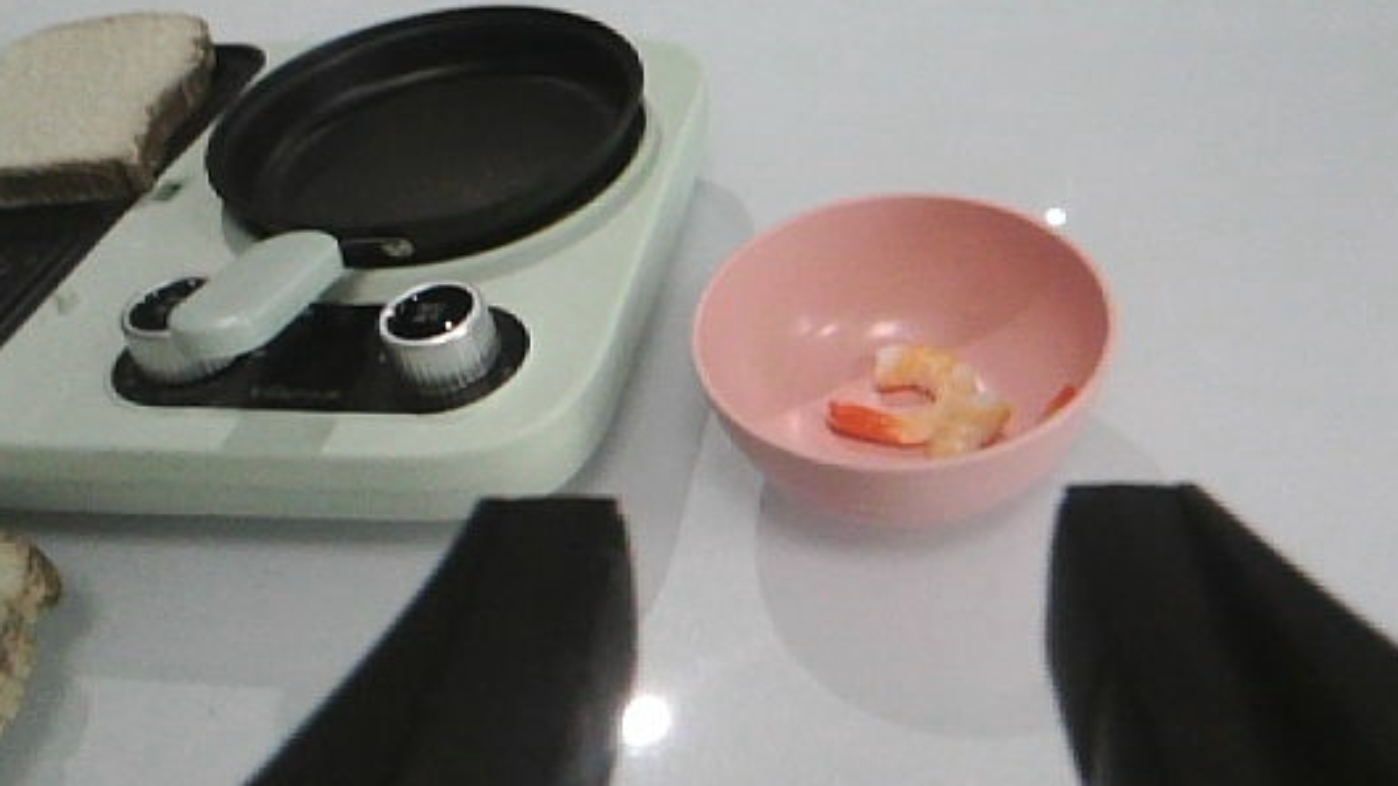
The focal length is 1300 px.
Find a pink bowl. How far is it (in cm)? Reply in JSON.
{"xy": [966, 275], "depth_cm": 45.5}
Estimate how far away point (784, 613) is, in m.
0.392
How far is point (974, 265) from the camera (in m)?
0.453
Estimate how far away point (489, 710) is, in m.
0.089
